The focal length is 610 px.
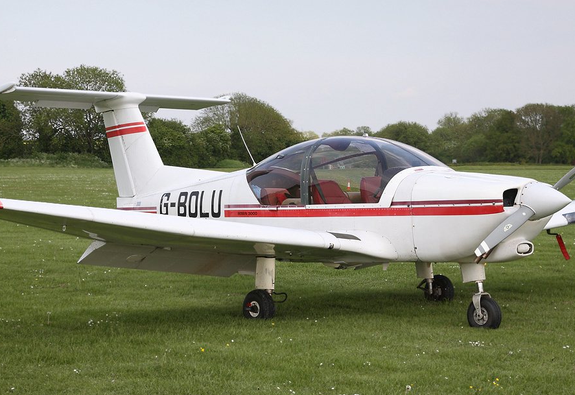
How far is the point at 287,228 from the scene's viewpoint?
24.0ft

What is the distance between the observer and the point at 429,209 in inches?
263

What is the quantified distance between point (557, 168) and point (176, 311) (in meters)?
51.7

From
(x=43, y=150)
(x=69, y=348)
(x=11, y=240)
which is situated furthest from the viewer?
(x=43, y=150)

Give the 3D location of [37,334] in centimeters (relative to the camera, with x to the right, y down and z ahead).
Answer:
(-261, 143, 641)

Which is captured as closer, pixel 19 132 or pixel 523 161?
pixel 523 161

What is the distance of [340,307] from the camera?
26.2 ft

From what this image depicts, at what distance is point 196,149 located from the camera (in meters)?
53.5

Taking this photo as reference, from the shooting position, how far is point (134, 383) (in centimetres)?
484

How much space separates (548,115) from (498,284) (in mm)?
61706

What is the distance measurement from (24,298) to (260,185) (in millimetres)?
3631

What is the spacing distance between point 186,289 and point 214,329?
2742 millimetres

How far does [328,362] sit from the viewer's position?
5312mm

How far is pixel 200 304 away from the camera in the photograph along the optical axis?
8359mm

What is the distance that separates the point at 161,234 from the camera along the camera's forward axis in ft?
19.8

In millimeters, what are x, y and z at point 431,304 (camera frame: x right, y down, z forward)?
(1879, 1397, 8007)

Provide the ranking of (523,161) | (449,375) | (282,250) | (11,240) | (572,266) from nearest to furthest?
1. (449,375)
2. (282,250)
3. (572,266)
4. (11,240)
5. (523,161)

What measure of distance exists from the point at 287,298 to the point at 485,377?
4.29m

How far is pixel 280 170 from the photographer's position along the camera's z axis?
7.84 m

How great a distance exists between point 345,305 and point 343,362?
2796mm

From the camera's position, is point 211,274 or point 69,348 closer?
point 69,348

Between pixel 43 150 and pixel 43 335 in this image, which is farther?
pixel 43 150

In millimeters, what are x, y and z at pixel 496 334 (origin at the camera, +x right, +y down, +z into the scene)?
(2138, 1397, 6256)
